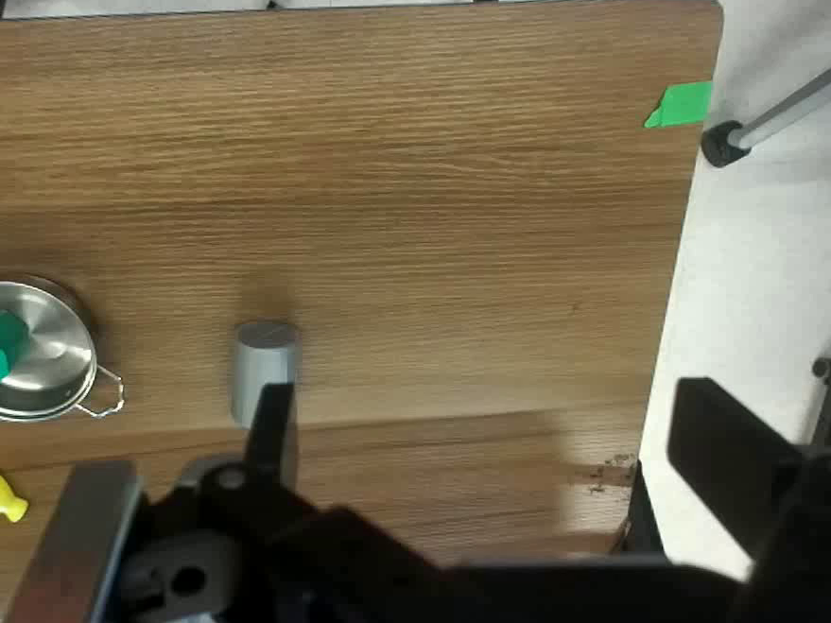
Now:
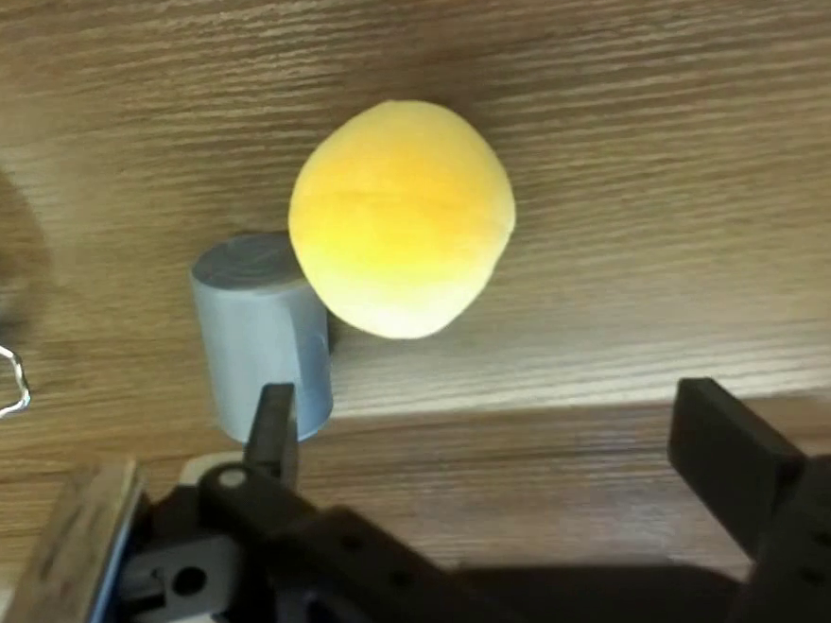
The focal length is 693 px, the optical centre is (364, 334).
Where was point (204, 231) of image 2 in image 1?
[232, 317]
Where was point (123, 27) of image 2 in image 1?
[210, 221]
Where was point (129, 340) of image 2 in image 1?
[177, 374]
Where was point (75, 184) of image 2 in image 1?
[167, 290]
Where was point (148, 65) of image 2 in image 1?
[219, 238]
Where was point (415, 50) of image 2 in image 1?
[348, 242]
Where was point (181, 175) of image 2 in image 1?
[225, 289]
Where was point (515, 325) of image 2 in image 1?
[387, 372]
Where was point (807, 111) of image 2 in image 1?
[514, 280]
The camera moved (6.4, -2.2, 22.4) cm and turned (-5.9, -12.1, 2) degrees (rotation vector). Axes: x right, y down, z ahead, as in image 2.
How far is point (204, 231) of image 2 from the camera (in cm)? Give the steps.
Same point in image 1: (232, 317)
Lens distortion: small
Without the rotation = (232, 317) rotated by (5.9, 12.1, -2) degrees = (378, 248)
Parallax in x = 378 − 204 = 174 px
Pixels from centre = 378 − 364 = 14 px
Depth = (focal length × move right − pixels from centre × move ahead) / parallax = (693 × 6.4 − 14 × 22.4) / 174 = (4435.2 − 313.6) / 174 = 4121.6 / 174 = 23.7 cm
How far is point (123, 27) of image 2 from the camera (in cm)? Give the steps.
Same point in image 1: (210, 221)
Lens distortion: small
Without the rotation = (210, 221) rotated by (5.9, 12.1, -2) degrees = (352, 153)
Parallax in x = 352 − 123 = 229 px
Pixels from centre = 352 − 364 = -12 px
Depth = (focal length × move right − pixels from centre × move ahead) / parallax = (693 × 6.4 − (-12) × 22.4) / 229 = (4435.2 − (-268.8)) / 229 = 4704 / 229 = 20.5 cm
